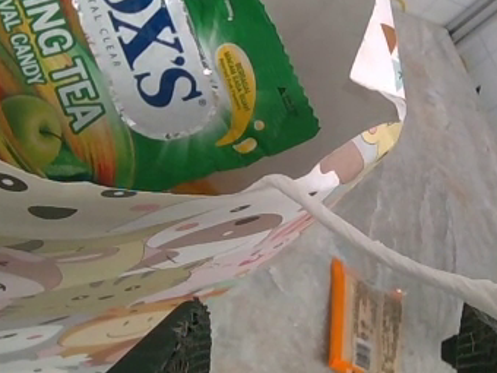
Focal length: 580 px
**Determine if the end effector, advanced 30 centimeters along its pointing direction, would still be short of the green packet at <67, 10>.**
no

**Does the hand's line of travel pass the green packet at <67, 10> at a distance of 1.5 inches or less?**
no

